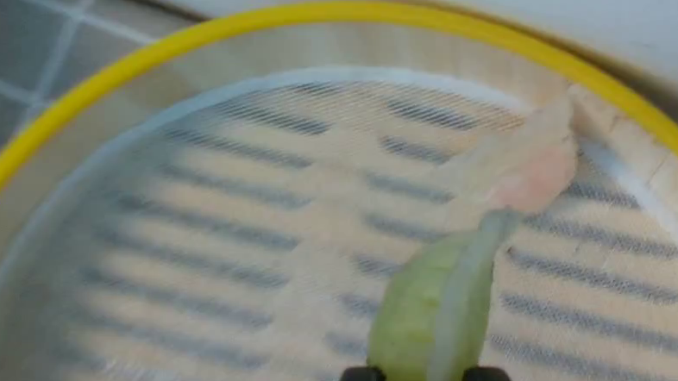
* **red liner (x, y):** Red liner not found.
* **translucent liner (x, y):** (173, 262)
